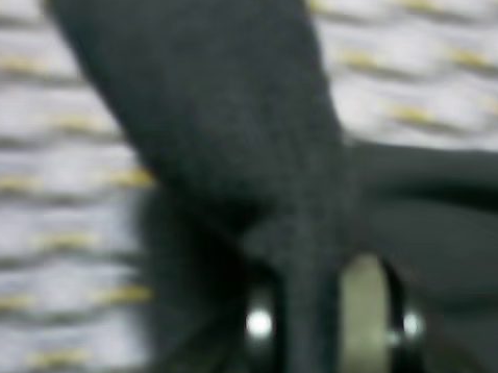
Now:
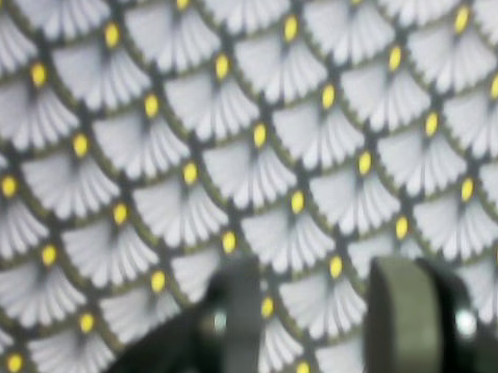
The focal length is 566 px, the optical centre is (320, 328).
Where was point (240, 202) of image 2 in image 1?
out of view
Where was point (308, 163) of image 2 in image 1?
out of view
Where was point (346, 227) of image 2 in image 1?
out of view
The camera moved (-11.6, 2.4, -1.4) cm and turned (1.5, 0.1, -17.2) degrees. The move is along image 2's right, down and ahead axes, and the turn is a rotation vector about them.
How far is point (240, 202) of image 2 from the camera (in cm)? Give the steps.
Match in image 1: out of view, so can't triangulate
Estimated depth ≈ 20.2 cm
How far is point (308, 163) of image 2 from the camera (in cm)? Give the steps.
Match in image 1: out of view, so can't triangulate
Estimated depth ≈ 20.4 cm
